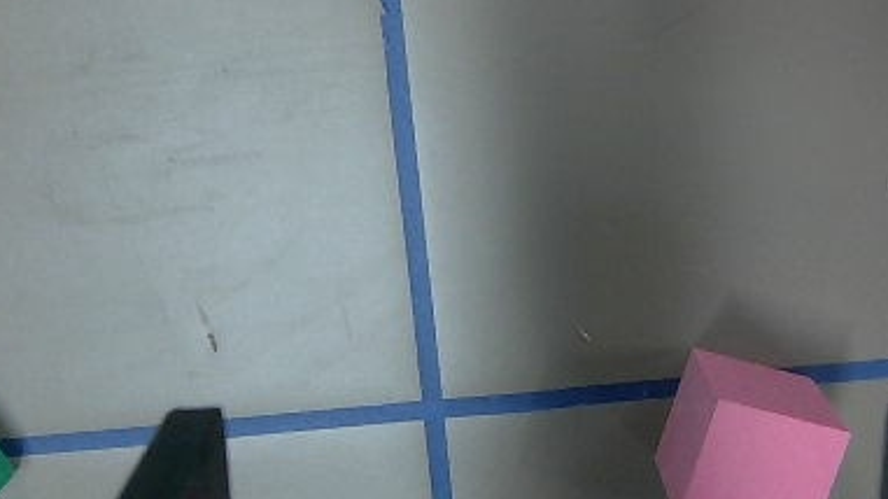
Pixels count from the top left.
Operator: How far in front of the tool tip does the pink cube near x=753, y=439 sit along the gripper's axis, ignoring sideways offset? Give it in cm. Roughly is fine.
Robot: 28 cm
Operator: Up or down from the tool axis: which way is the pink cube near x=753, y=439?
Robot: down
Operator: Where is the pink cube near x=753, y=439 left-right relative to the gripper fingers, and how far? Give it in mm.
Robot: 99 mm right
